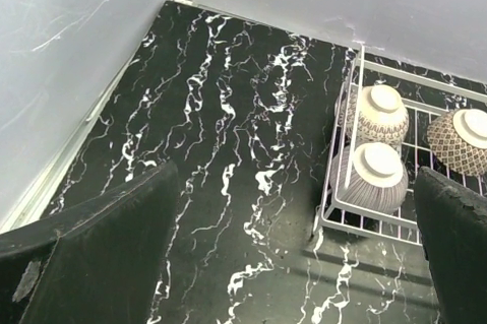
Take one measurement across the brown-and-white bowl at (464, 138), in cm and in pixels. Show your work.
Real size ≈ 9.7 cm
Edges: (463, 109), (463, 173)
Size in pixels = 173 - 109 = 64 px
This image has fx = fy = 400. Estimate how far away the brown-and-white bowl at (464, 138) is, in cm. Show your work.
Distance = focal length · real size / size in pixels = 400 · 9.7 / 64 = 60.6 cm
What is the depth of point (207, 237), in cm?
50.7
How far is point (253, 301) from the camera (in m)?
0.473
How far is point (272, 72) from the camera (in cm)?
71.5
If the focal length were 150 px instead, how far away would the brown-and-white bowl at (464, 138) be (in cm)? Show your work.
Distance = focal length · real size / size in pixels = 150 · 9.7 / 64 = 22.7 cm
